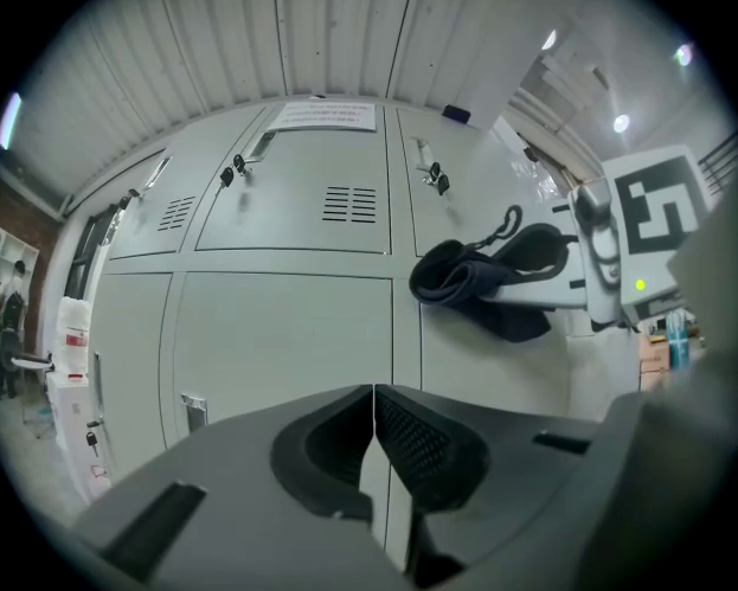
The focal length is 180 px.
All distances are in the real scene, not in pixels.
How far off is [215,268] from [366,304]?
189 mm

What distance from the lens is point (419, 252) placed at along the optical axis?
0.692 feet

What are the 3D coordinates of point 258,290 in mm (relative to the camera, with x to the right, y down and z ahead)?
(-120, -5, 177)

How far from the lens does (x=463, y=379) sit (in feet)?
0.59

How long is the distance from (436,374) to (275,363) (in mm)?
169

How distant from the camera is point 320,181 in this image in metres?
0.22

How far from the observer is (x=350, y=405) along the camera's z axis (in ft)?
0.27

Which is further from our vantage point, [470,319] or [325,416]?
[470,319]

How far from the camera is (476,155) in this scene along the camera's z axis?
29.5 cm

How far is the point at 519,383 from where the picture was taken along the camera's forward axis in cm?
18.5

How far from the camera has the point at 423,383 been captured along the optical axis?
0.17 m

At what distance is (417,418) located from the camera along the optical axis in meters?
0.07

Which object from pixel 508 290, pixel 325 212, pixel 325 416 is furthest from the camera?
pixel 325 212

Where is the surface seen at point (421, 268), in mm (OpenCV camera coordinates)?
(47, -25, 157)

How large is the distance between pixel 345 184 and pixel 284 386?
10.30 inches

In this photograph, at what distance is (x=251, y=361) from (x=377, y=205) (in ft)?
0.78

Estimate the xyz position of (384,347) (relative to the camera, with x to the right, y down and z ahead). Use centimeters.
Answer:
(1.6, 5.4, 17.9)

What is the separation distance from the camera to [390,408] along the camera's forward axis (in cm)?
8.7

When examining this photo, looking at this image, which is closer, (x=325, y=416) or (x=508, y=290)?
(x=325, y=416)

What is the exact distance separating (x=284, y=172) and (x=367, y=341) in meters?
0.27

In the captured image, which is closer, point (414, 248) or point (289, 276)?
point (289, 276)

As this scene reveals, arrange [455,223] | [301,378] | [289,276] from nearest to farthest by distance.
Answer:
[301,378]
[289,276]
[455,223]

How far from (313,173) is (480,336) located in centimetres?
31.7
